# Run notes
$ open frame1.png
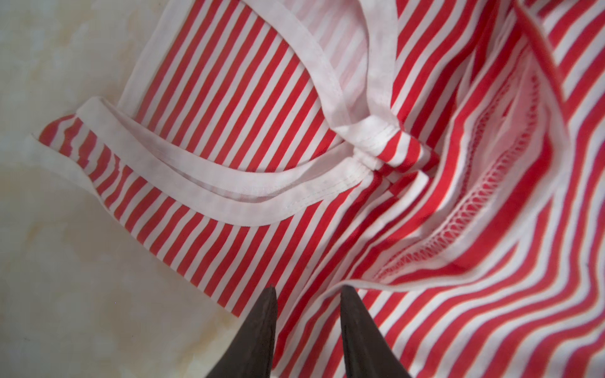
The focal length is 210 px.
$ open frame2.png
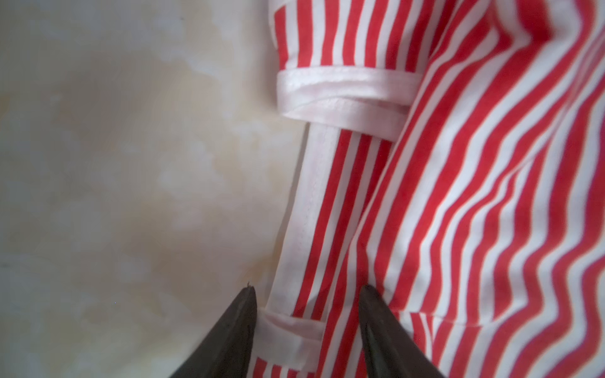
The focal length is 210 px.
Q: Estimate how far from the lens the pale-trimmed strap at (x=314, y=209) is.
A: Around 9.5 cm
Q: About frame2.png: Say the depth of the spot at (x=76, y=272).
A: Around 10.3 cm
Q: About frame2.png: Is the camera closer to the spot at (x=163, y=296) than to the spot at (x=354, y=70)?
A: No
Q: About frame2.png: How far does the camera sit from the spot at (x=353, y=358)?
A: Around 8.5 cm
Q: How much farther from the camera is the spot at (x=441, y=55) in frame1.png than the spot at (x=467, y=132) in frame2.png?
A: 3.2 cm
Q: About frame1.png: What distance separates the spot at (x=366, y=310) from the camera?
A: Around 7.8 cm
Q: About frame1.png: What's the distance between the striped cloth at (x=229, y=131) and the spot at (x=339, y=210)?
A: Around 7.4 cm
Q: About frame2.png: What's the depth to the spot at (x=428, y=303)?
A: Around 8.8 cm
